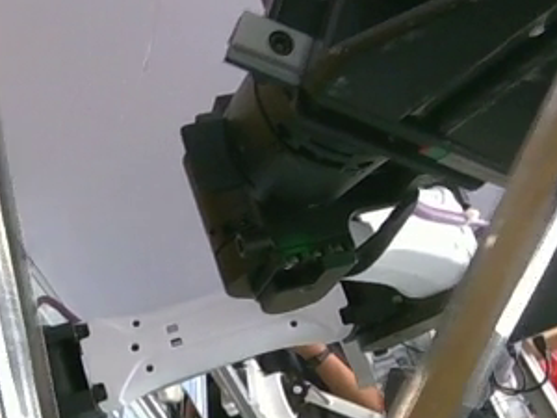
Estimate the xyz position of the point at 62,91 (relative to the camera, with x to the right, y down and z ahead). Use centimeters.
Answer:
(-22.3, -11.9, 74.8)

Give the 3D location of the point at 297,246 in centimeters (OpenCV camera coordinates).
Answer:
(0.8, 1.6, 30.2)

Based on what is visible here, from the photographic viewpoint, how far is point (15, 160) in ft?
2.54

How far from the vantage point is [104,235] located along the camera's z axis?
2.771 feet

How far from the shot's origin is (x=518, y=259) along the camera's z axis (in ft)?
0.31

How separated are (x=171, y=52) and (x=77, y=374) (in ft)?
1.21

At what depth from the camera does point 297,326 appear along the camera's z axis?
0.53 metres

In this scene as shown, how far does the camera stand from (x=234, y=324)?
1.717 ft

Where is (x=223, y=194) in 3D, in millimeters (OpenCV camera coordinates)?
(-22, -5, 282)

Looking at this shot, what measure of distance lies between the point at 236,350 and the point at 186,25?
357 millimetres

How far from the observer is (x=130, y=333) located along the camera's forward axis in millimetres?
512

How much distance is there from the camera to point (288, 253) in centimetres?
30.3

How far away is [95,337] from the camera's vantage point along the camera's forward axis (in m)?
0.51

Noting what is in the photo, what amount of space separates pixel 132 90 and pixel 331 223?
1.652 feet

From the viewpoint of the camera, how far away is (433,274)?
0.50 metres

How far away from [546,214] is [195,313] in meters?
0.45
